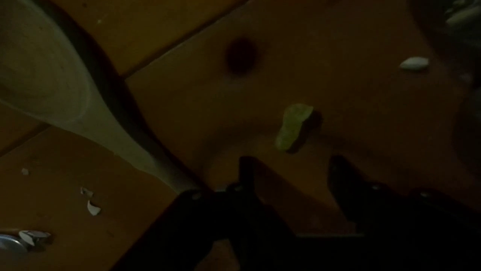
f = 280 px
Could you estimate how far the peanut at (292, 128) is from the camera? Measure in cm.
About 15.5 cm from the camera.
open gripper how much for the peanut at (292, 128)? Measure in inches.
Close to 0.5 in.
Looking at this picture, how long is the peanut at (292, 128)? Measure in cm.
About 3.0 cm.
